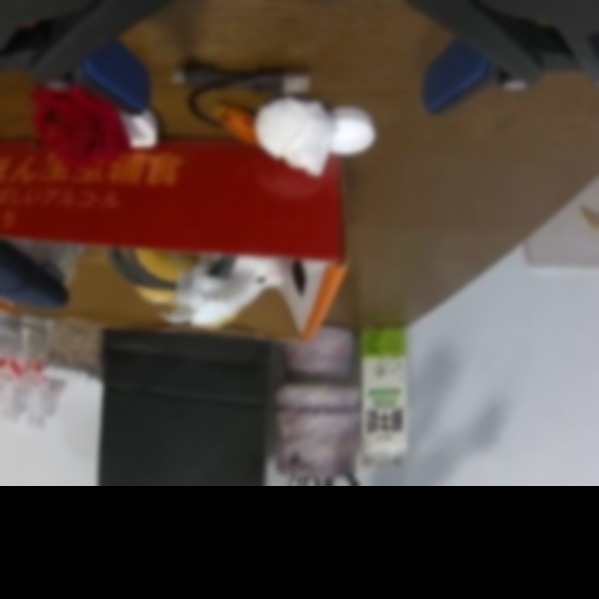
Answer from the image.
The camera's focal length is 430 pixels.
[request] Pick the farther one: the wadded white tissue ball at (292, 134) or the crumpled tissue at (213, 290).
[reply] The crumpled tissue.
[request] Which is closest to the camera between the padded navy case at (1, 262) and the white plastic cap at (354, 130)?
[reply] The white plastic cap.
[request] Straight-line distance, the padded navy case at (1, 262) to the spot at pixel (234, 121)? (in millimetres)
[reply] 195mm.
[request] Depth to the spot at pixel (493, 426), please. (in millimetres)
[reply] 737mm.
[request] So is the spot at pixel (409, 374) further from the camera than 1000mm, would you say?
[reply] No.
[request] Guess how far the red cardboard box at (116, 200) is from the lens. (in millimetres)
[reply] 210mm.
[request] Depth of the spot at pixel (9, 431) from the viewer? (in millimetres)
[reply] 618mm.
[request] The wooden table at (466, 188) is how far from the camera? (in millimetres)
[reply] 284mm.
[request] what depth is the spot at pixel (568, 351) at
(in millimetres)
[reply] 812mm.
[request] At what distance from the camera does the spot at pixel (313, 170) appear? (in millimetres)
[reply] 215mm.
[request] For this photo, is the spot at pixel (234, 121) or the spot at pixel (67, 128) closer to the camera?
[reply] The spot at pixel (67, 128).
